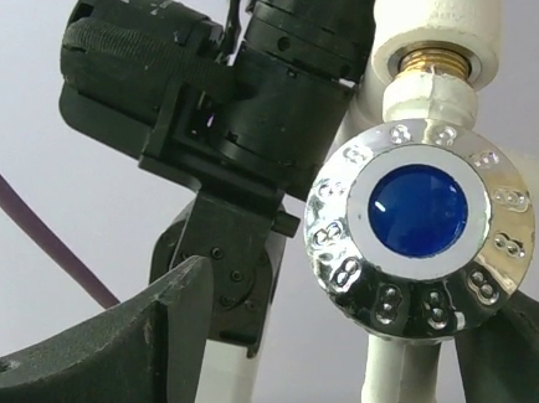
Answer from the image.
the white faucet seen at (420, 228) from gripper fingertips (millimeters):
53
